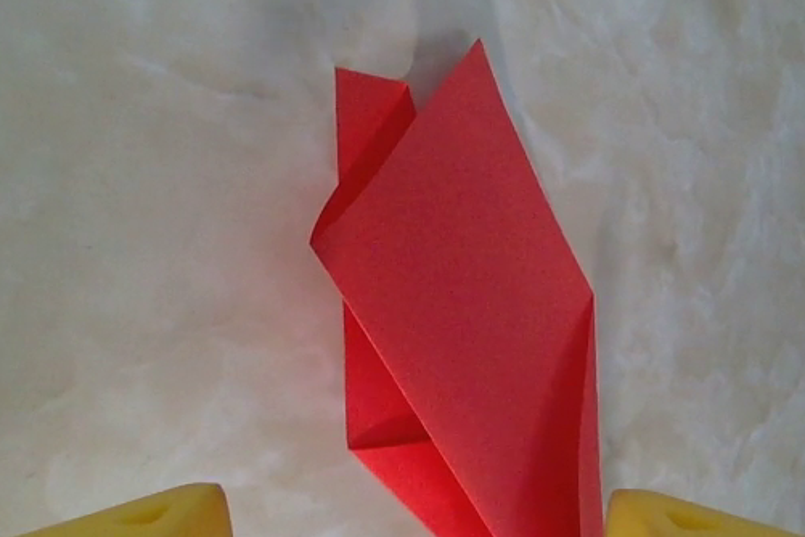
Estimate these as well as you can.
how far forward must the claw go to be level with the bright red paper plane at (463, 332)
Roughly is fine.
8cm along the approach axis.

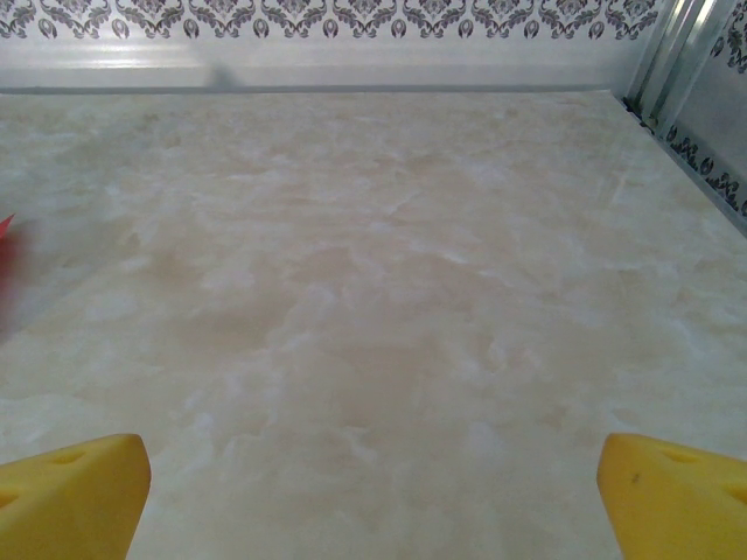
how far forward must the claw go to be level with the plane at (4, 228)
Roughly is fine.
17cm along the approach axis.

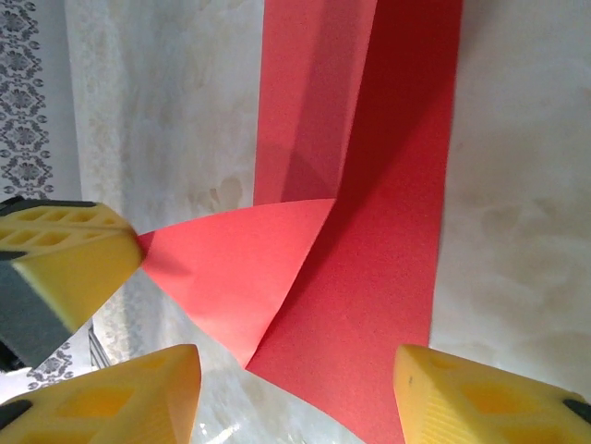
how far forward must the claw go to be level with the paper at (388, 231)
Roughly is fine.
4cm along the approach axis.

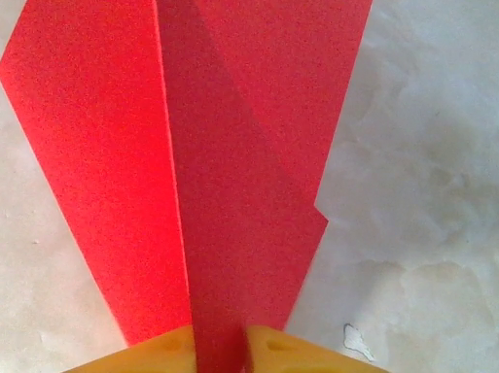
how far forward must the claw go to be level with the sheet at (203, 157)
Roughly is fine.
3cm along the approach axis.

